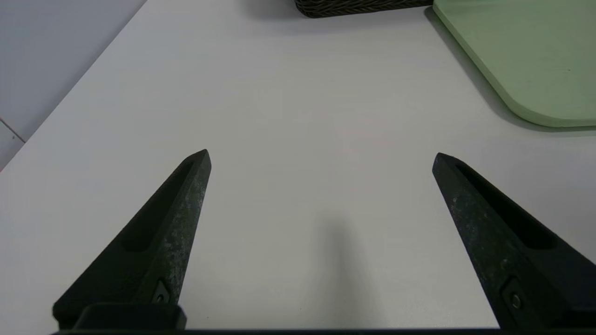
Q: Let me know the depth of the spot at (298,245).
A: About 18.4 centimeters from the camera.
Q: the spot at (473,16) vs the spot at (33,31), which is further away
A: The spot at (473,16) is further away.
Q: How far off is the spot at (459,115) from whoever took this picture?
A: That's 25.3 centimeters.
Q: I'm trying to figure out if the spot at (407,105) or the spot at (501,170) is closer to the camera. Which?
A: The spot at (501,170) is closest.
Q: Work out how far the spot at (473,16) is from the spot at (298,245).
A: That's roughly 37.0 centimeters.
Q: How far away does the spot at (423,308) sit from the point where this was shot?
A: Depth: 15.6 centimeters.
